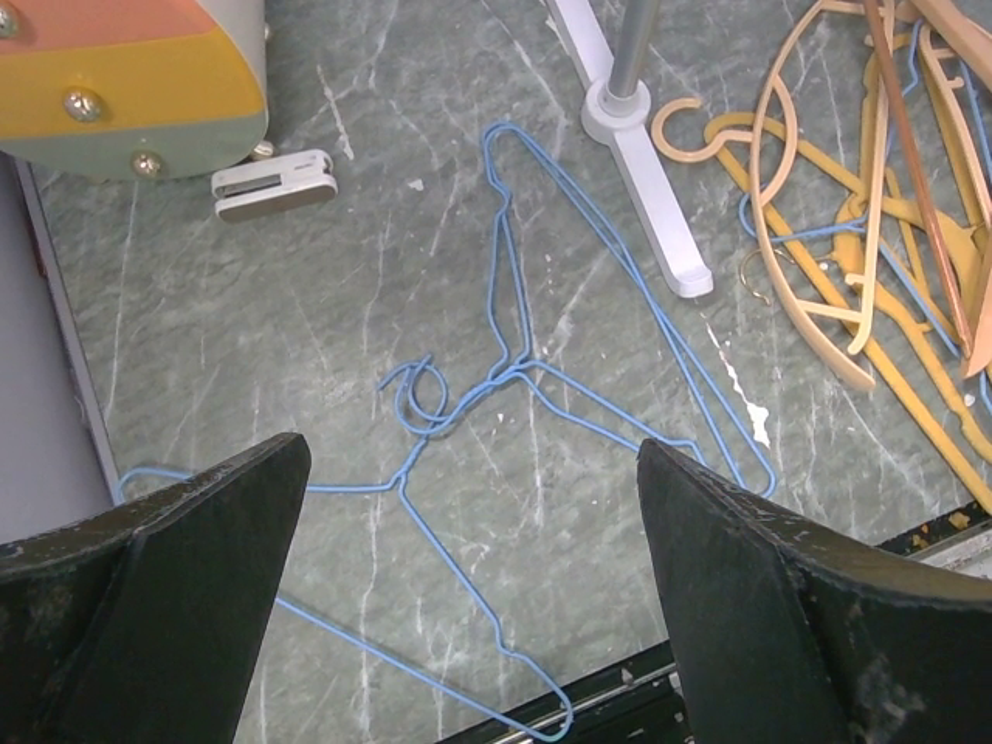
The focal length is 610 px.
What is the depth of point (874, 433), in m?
0.495
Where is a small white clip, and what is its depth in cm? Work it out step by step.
Location: (287, 182)
Edge pixels: (217, 198), (330, 171)
Size in the image = sqrt((330 - 217)**2 + (198 - 171)**2) = 116 px
True size ~ 10.1 cm
Distance = focal length * true size / size in the image = 610 * 10.1 / 116 = 53.1 cm
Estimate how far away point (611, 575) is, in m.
0.479
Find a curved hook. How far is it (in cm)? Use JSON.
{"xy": [741, 270], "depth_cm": 52.3}
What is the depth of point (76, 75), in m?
0.397
